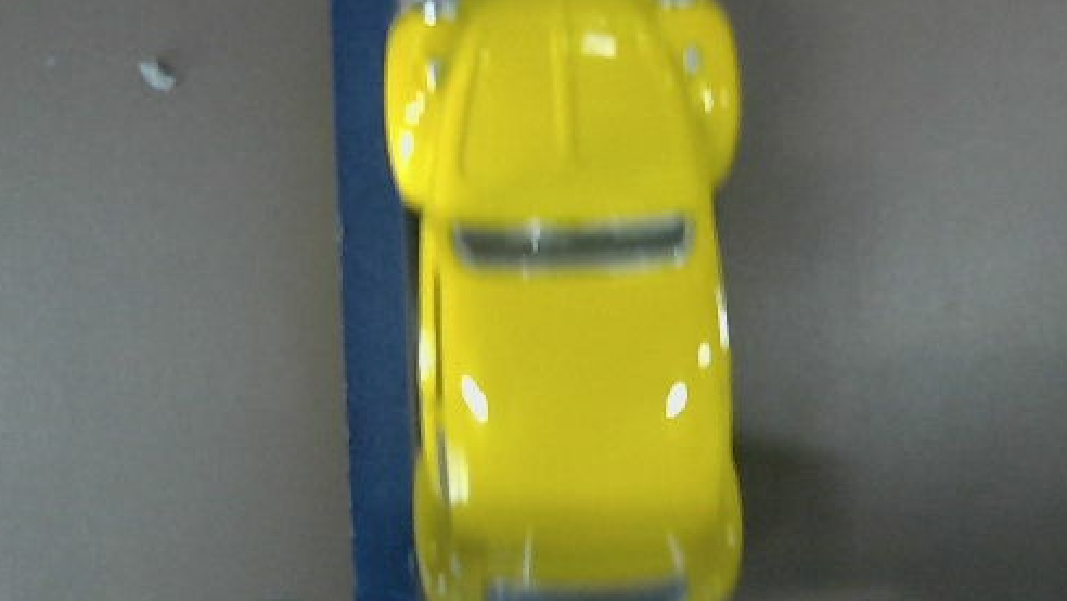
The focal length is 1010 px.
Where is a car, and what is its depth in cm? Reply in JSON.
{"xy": [562, 77], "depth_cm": 12.8}
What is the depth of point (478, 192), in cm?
12.9
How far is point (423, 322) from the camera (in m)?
0.135
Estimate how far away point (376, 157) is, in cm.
15.9
